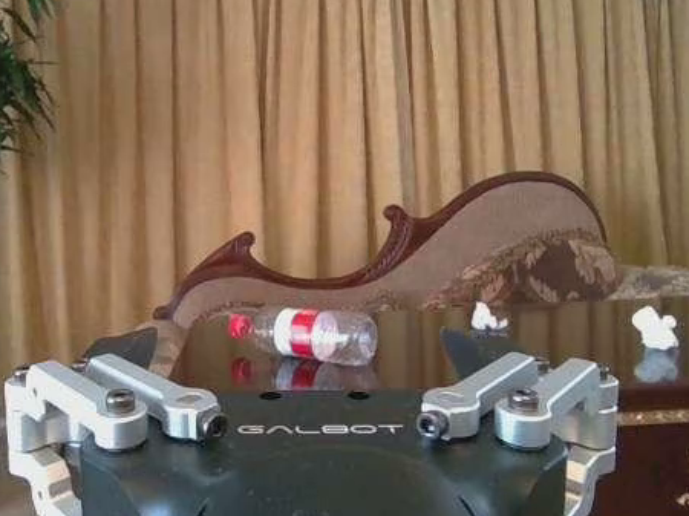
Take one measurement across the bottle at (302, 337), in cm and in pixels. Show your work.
Real span ≈ 6.0 cm
Opposite edges: (300, 357), (305, 310)
Apparent span = √((305 - 300)² + (357 - 310)²) = 47 px
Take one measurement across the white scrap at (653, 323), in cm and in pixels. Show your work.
Real span ≈ 4.9 cm
Opposite edges: (652, 309), (656, 348)
Apparent span = √((656 - 652)² + (348 - 309)²) = 39 px
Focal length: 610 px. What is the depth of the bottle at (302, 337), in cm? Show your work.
Depth = focal length × real span / apparent span = 610 × 6.0 / 47 = 77.9 cm
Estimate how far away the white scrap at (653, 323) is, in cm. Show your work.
Depth = focal length × real span / apparent span = 610 × 4.9 / 39 = 76.6 cm
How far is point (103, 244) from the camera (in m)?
2.736
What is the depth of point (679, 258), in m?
2.865
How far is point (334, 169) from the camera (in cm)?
279.8
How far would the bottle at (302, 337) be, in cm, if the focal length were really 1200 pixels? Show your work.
Depth = focal length × real span / apparent span = 1200 × 6.0 / 47 = 153.2 cm
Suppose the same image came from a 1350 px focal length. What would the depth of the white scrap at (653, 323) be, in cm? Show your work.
Depth = focal length × real span / apparent span = 1350 × 4.9 / 39 = 169.6 cm
